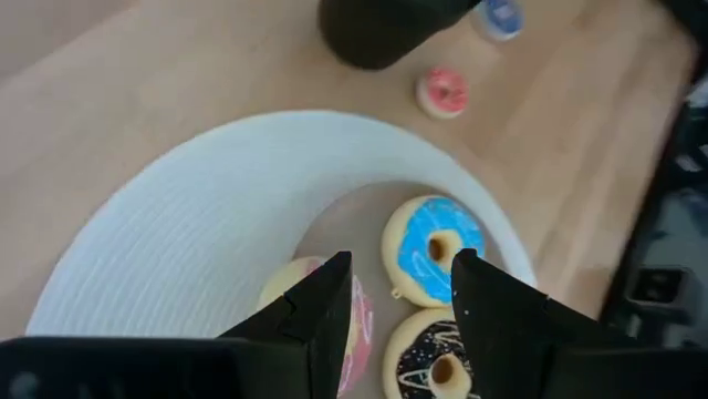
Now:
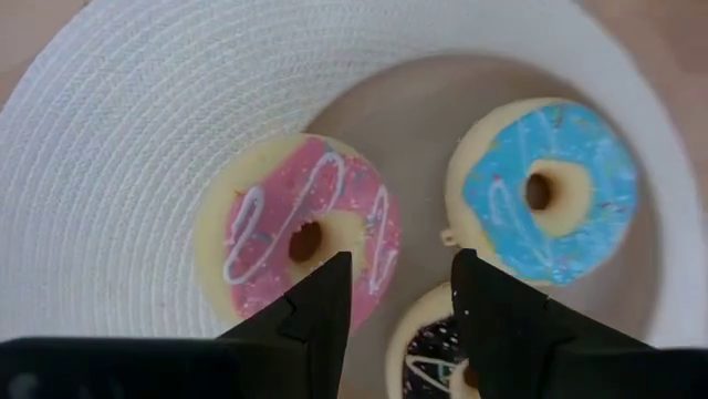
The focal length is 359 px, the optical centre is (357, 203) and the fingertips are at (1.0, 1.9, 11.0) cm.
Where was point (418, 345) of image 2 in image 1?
[403, 366]
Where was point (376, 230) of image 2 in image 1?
[359, 303]
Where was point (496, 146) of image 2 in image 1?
[407, 232]
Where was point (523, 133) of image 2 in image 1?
[418, 221]
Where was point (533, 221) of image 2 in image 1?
[439, 268]
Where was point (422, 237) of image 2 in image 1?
[382, 299]
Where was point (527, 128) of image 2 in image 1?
[419, 217]
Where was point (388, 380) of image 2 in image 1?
[390, 396]
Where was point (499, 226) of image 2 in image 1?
[423, 277]
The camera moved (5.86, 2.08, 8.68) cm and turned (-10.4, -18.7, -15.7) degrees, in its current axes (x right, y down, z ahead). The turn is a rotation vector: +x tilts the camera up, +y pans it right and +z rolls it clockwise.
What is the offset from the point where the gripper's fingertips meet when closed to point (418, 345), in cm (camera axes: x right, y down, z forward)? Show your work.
Same point in image 1: (403, 366)
Lens distortion: small
Without the rotation = (403, 366) rotated by (10.4, 18.7, 15.7) degrees = (483, 325)
Disparity in x = 483 - 418 = 65 px
Pixels from centre = 483 - 357 = 126 px
Depth = (focal length × move right - pixels from centre × move ahead) / disparity = (359 × 5.86 - 126 × 8.68) / 65 = (2103.74 - 1093.68) / 65 = 1010.06 / 65 = 15.5 cm
Right of the camera = (x - centre x) × depth / focal length = (418 - 357) × 15.5 / 359 = 2.6 cm
Down from the camera = (y - centre y) × depth / focal length = (345 - 203) × 15.5 / 359 = 6.1 cm
From the fingertips = (right, down, depth) - fingertips = (2.6, 6.1, 15.5) - (1.0, 1.9, 11.0) = (1.6, 4.2, 4.5) cm
Between the fingers? no
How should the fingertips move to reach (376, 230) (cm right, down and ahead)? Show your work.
Same point in image 1: (359, 303)
Lens distortion: small
Without the rotation = (359, 303) rotated by (10.4, 18.7, 15.7) degrees = (458, 252)
Disparity in x = 458 - 376 = 82 px
Pixels from centre = 458 - 357 = 101 px
Depth = (focal length × move right - pixels from centre × move ahead) / disparity = (359 × 5.86 - 101 × 8.68) / 82 = (2103.74 - 876.68) / 82 = 1227.06 / 82 = 15.0 cm
Right of the camera = (x - centre x) × depth / focal length = (376 - 357) × 15.0 / 359 = 0.8 cm
Down from the camera = (y - centre y) × depth / focal length = (230 - 203) × 15.0 / 359 = 1.1 cm
From the fingertips = (right, down, depth) - fingertips = (0.8, 1.1, 15.0) - (1.0, 1.9, 11.0) = (-0.2, -0.8, 4.0) cm
Between the fingers? no
